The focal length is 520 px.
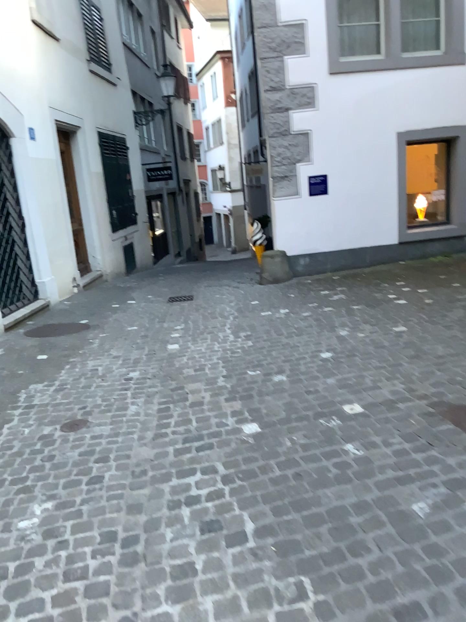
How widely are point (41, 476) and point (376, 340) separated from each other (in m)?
2.63

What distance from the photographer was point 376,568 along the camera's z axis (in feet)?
5.66

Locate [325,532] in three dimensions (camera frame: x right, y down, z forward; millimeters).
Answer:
(349, 852, 1938)

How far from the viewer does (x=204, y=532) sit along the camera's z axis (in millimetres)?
2051

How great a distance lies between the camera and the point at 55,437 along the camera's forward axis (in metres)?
3.03

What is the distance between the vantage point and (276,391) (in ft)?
11.0

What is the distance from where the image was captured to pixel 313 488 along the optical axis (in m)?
2.22

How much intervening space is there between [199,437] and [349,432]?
817 millimetres

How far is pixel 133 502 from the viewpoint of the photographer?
232cm

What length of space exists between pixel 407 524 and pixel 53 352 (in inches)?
146

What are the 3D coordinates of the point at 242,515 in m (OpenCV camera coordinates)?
(0.04, 0.86, 2.12)

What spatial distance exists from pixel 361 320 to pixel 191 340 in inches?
61.8

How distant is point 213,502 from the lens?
2.24 meters

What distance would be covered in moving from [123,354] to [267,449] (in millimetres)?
2281

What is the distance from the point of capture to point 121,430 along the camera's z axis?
3066mm

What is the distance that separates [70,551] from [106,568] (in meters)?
0.20

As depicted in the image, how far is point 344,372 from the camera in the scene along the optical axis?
3516mm

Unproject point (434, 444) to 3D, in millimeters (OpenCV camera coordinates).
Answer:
(951, 659, 2432)
